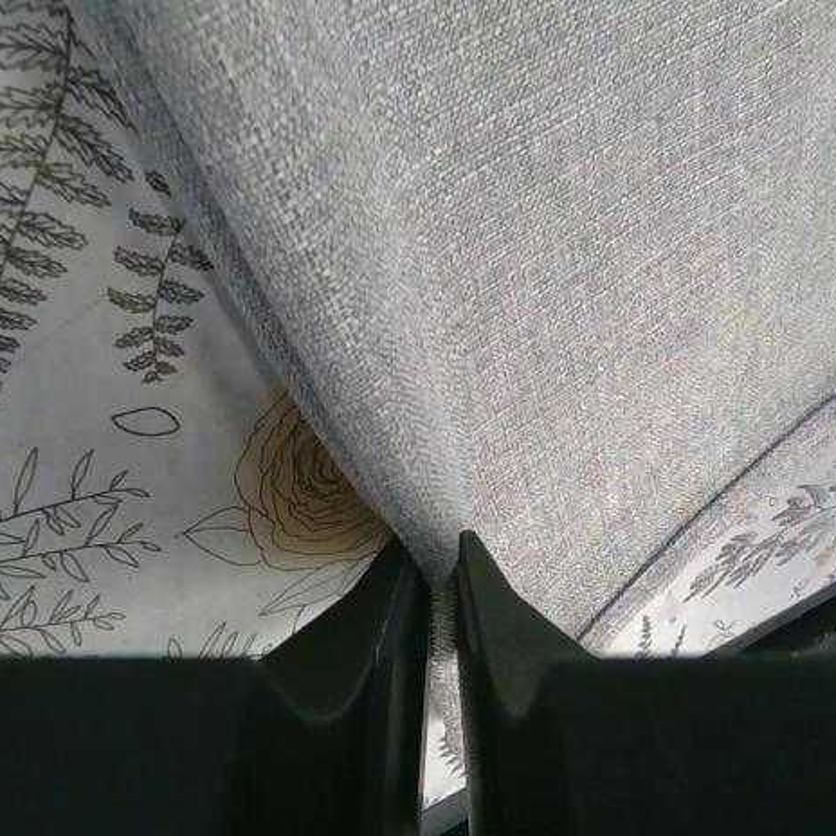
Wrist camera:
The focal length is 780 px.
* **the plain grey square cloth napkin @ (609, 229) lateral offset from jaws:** 3.2 cm to the right.
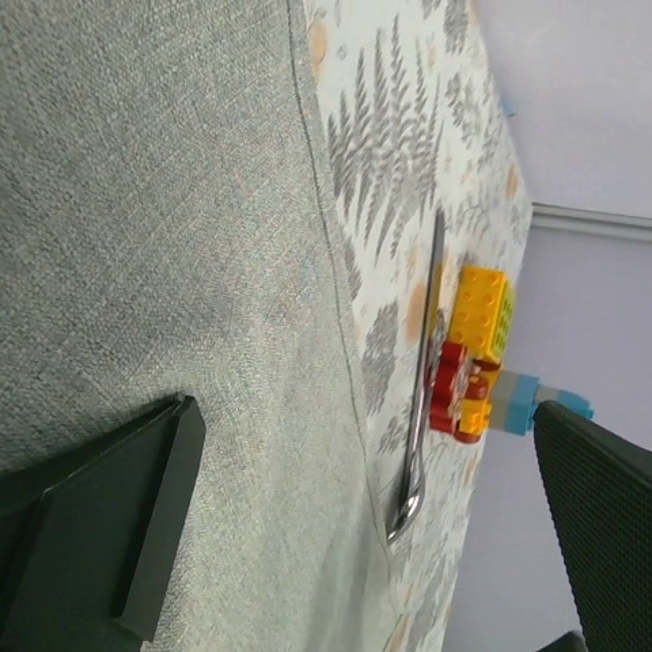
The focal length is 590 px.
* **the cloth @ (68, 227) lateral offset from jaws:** 5.4 cm to the left.
